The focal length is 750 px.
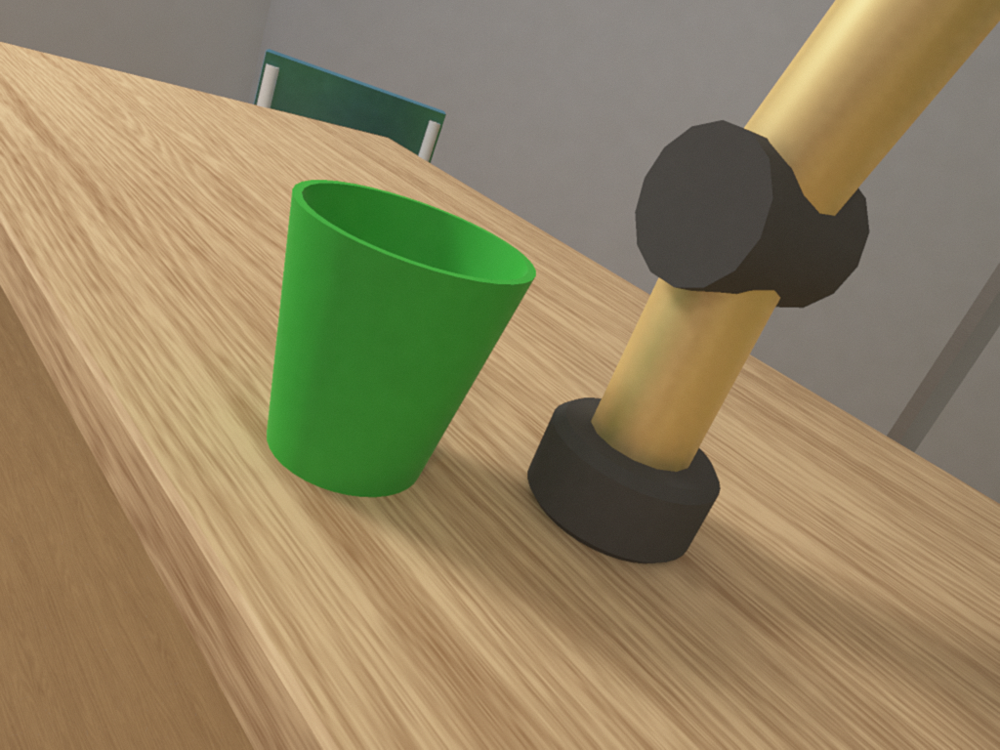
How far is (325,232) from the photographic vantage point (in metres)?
0.21

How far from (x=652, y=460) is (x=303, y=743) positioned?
15.2 cm

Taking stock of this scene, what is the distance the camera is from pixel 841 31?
0.711 feet

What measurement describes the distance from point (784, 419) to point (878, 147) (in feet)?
1.01

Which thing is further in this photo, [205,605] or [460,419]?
[460,419]

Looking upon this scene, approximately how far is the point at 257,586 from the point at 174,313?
0.17 metres

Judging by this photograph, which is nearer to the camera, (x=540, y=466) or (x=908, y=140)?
(x=540, y=466)

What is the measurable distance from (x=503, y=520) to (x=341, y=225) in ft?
0.40

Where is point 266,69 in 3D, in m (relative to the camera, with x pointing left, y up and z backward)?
(0.503, 0.657, -1.619)

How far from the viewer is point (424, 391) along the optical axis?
0.773 ft

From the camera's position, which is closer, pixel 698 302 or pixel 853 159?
pixel 853 159

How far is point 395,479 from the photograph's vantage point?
257 mm

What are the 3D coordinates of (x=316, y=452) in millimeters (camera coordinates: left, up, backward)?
(60, -25, -245)

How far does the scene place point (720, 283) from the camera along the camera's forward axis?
0.782ft

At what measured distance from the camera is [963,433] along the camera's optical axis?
2.94 metres

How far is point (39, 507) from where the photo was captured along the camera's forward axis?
4.546 feet

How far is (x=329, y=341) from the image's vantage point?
0.23 m
